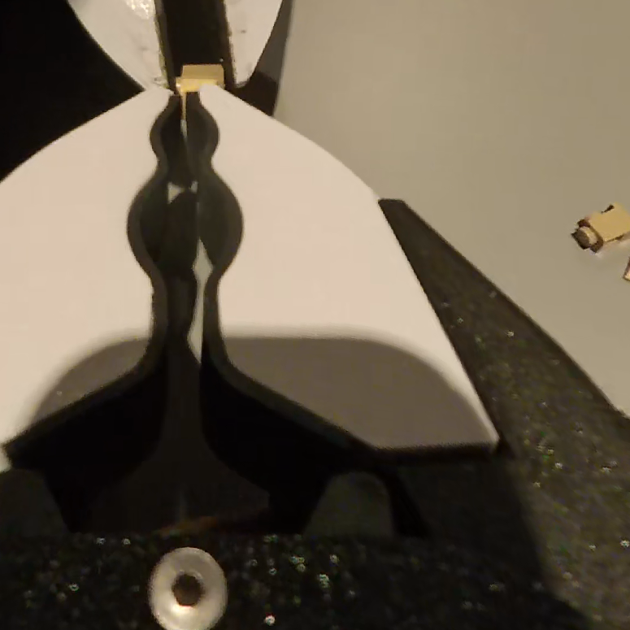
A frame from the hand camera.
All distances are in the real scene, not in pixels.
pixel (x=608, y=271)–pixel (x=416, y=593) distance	146 mm
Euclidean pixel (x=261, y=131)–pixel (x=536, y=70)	133 mm
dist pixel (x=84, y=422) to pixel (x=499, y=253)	142 mm
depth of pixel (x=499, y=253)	188 mm
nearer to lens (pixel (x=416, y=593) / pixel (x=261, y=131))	Pixel (x=416, y=593)
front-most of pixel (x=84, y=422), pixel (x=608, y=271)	Pixel (x=84, y=422)
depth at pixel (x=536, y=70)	206 mm
